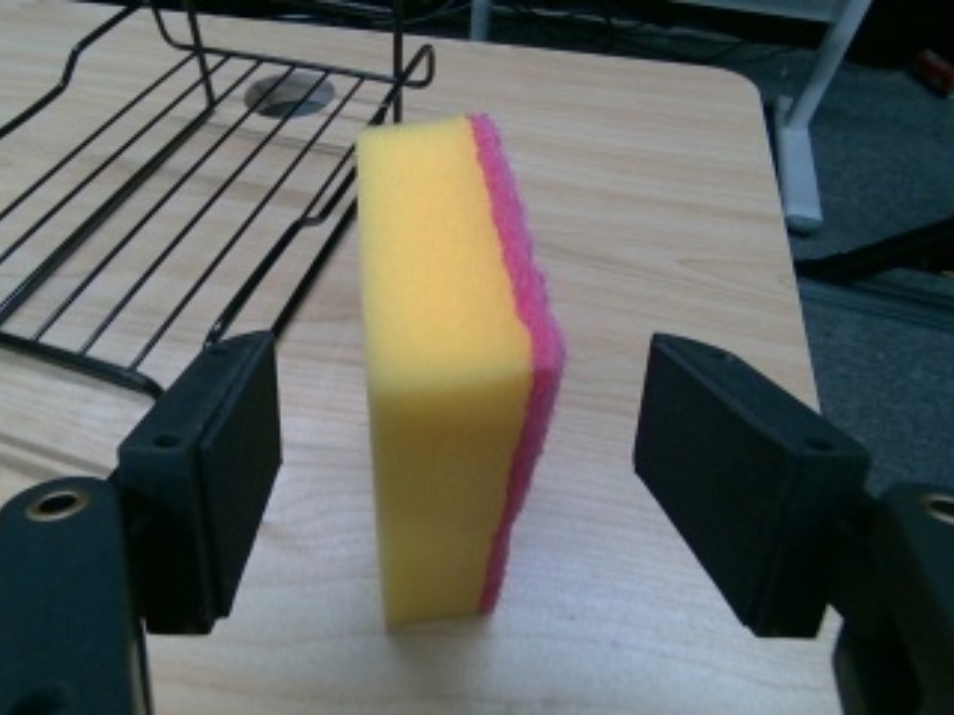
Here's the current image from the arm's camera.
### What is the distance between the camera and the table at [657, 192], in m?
The table at [657, 192] is at a depth of 0.296 m.

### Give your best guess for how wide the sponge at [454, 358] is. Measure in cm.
Width-wise, the sponge at [454, 358] comes in at 2.8 cm.

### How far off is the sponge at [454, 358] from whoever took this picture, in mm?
The estimated depth of the sponge at [454, 358] from the camera is 94 mm.

